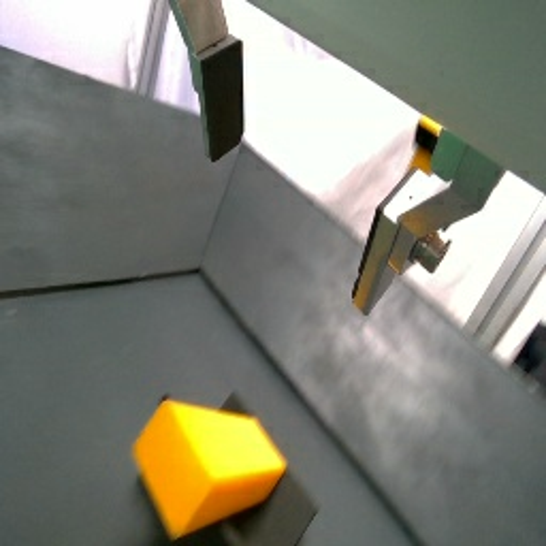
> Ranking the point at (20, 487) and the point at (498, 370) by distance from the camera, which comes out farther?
The point at (498, 370).
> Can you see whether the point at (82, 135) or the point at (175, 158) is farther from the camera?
The point at (175, 158) is farther.
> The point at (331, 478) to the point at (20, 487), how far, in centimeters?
29.8 centimeters
